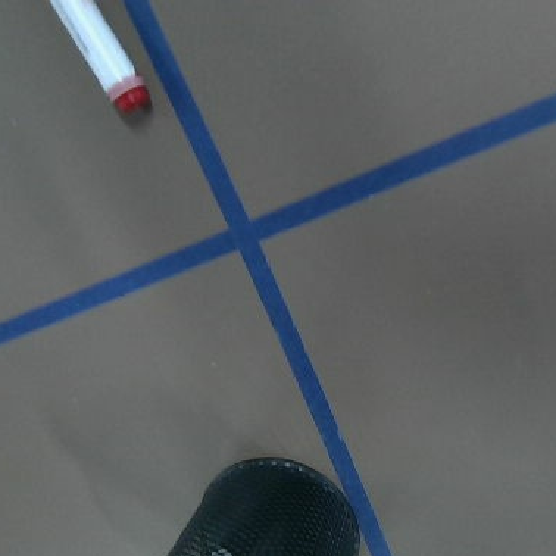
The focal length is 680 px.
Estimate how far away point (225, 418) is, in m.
0.326
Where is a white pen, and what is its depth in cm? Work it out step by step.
Position in the image: (94, 30)
Edge pixels: (87, 60), (118, 41)
Size in the image = √((118 − 87)² + (60 − 41)²) = 36 px
Actual size ≈ 1.5 cm
Depth = focal length × actual size / size in the image = 680 × 1.5 / 36 = 28.3 cm
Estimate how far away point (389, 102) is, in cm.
26.7
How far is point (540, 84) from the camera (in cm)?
25.5
